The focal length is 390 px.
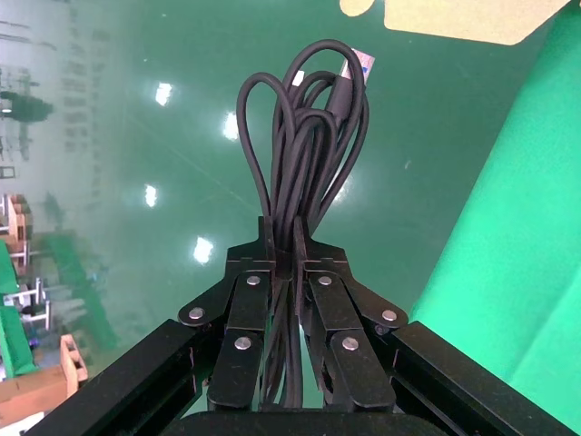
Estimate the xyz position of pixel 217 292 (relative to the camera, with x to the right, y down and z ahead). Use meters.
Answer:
(-0.022, 0.022, 0.113)

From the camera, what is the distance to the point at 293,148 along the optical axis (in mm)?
144

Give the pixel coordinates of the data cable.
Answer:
(310,144)

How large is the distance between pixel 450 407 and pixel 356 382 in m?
0.024

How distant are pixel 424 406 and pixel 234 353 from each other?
47 millimetres

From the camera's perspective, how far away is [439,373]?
9.0 cm

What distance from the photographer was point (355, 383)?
0.082 metres

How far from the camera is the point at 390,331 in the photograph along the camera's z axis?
103 mm

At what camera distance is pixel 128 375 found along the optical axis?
8.1cm

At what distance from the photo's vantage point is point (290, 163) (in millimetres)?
146

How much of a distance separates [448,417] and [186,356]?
0.061 meters

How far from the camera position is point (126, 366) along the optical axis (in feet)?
0.274

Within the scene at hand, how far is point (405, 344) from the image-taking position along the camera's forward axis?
98 mm

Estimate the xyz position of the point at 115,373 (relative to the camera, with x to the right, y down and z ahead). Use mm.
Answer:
(-38, 34, 81)

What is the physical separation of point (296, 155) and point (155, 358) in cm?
8.7
